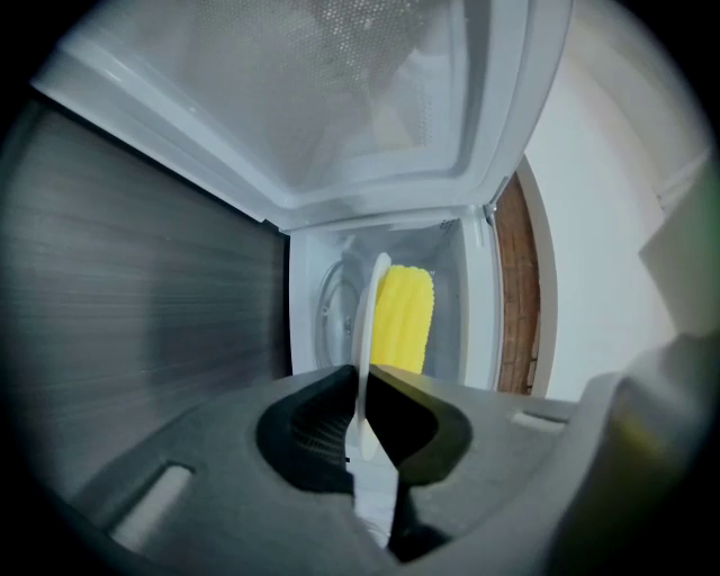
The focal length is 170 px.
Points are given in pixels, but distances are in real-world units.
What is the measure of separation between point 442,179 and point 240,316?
226 millimetres

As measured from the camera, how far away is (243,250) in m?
0.158

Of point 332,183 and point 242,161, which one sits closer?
point 242,161

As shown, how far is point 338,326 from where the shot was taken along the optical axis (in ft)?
0.871

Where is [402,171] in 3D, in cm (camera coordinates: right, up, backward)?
(3.3, 9.0, -11.5)

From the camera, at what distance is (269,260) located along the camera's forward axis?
0.641 feet

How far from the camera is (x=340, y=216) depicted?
0.176 meters

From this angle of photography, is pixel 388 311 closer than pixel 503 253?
Yes

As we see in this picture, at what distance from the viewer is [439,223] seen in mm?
169

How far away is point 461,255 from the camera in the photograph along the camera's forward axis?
15.8 cm

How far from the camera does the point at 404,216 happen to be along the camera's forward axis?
172mm

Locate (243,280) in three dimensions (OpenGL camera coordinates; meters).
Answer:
(-0.123, 0.006, -0.160)

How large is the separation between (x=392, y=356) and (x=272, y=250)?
0.607 ft

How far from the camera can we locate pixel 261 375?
16.9 cm

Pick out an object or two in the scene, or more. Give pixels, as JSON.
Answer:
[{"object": "plate", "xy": [366, 315]}]

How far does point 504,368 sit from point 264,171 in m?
0.855

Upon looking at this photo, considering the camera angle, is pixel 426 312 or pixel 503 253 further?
pixel 503 253

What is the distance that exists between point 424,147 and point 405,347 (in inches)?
5.83
